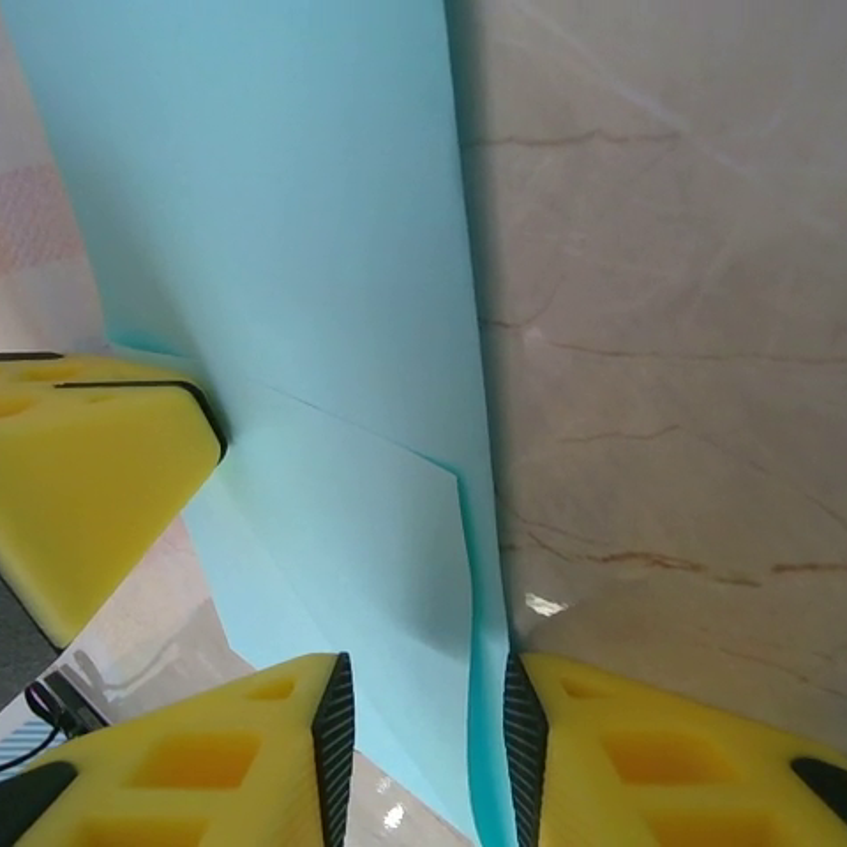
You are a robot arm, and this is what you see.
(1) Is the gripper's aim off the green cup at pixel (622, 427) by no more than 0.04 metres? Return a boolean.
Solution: No green cup in view, so I can't say.
